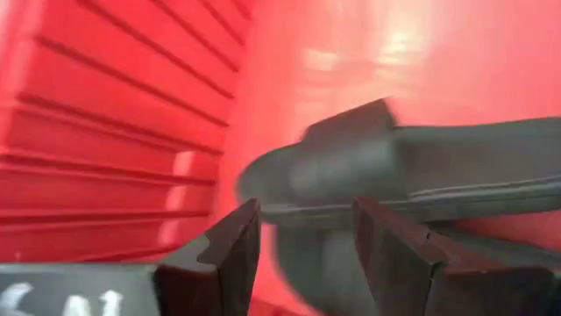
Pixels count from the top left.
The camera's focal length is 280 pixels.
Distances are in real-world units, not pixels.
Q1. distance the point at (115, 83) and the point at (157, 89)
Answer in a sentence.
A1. The straight-line distance between the point at (115, 83) and the point at (157, 89) is 0.036 m.

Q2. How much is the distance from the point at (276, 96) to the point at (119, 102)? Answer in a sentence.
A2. A straight line from the point at (276, 96) to the point at (119, 102) would be 0.161 m long.

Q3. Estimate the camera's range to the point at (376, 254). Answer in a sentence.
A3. The point at (376, 254) appears at a camera distance of 0.084 m.

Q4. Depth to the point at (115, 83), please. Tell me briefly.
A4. The depth of the point at (115, 83) is 0.191 m.

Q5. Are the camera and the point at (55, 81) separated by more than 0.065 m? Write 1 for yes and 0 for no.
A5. 1

